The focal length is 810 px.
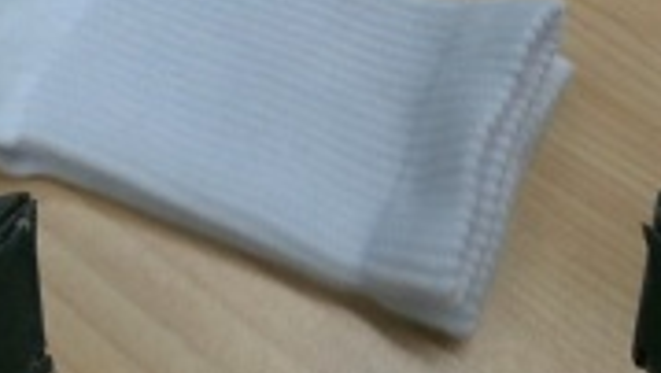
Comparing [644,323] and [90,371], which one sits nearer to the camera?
[644,323]

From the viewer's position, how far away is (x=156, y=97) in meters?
0.178

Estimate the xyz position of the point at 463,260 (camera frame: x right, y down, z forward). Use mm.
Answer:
(25, 14, 156)

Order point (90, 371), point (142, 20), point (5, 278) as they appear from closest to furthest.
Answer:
point (5, 278) → point (90, 371) → point (142, 20)

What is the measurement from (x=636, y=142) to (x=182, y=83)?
0.102m

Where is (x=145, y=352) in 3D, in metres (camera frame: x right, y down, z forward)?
(-0.037, 0.033, 0.158)

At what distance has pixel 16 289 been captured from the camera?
0.088 m

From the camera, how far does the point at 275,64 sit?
181mm

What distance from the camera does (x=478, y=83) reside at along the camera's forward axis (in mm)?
163

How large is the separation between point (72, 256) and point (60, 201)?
0.047ft

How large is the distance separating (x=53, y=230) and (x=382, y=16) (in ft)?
0.288

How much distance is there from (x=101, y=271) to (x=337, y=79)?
66mm

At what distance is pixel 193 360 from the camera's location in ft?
0.516

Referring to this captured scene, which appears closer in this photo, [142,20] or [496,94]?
[496,94]

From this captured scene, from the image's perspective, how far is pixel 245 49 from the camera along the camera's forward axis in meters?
0.183

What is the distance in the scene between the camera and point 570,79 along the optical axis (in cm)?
19.1

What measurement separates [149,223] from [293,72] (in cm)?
4.6

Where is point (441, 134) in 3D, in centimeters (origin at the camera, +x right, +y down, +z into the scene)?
(2.2, -1.1, 16.6)

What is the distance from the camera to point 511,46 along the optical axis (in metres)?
0.162

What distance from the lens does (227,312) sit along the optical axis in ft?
0.533

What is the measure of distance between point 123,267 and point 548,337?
87 millimetres

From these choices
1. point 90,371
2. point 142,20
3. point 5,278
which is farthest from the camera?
point 142,20

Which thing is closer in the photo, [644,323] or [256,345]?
[644,323]
